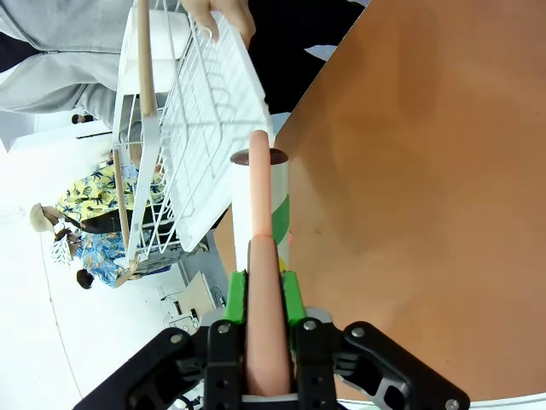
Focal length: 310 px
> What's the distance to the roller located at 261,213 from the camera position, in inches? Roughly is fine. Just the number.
8
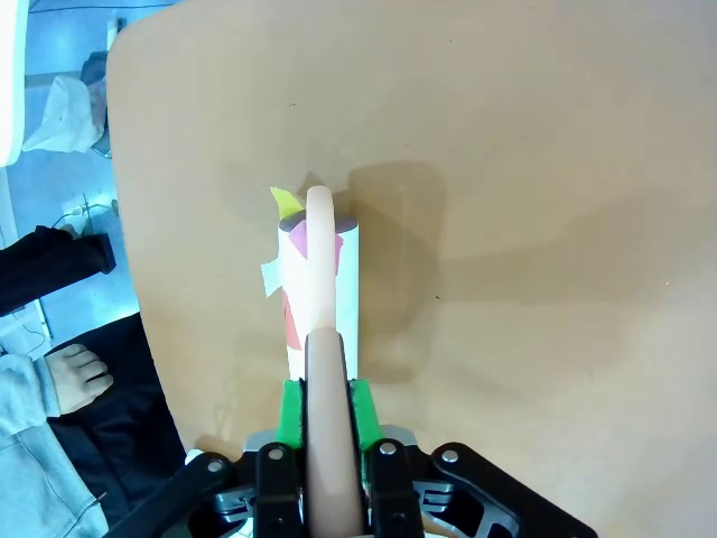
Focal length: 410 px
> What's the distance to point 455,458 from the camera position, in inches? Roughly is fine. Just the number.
4
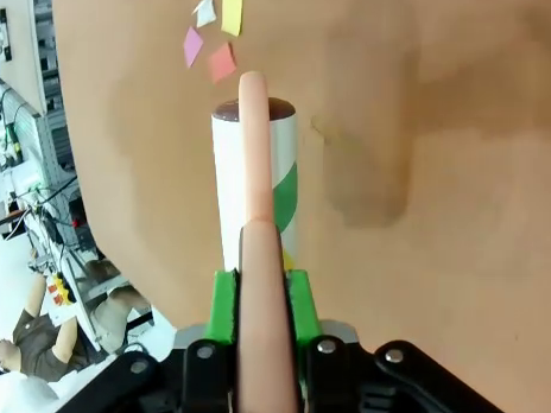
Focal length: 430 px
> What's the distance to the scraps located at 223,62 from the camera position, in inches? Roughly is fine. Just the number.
13
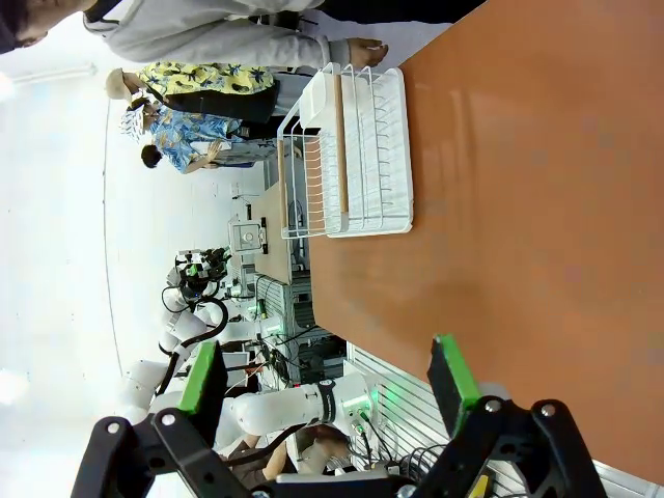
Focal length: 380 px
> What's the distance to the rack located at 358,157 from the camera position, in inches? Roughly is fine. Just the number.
35
